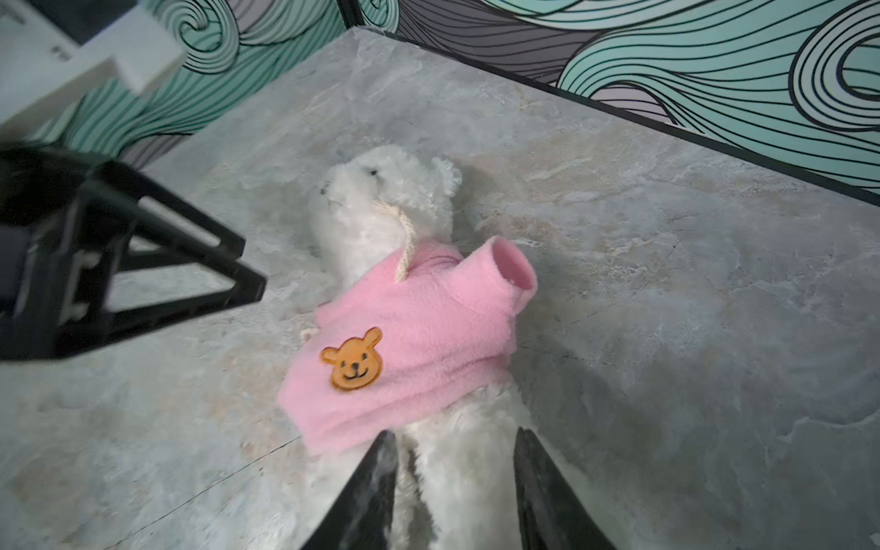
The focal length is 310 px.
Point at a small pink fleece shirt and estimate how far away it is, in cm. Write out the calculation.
Pixel: (444, 316)
Edge pixels: (278, 396), (535, 275)
Apparent size = √((535 − 278)² + (396 − 275)²) = 284 px
True size ≈ 17.6 cm
Distance = focal length × true size ÷ apparent size = 310 × 17.6 ÷ 284 = 19.2 cm
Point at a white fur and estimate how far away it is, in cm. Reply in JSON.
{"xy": [459, 442], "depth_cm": 14.9}
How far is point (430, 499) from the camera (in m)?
0.141
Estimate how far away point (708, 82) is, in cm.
33.1
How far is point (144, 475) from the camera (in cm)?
25.0
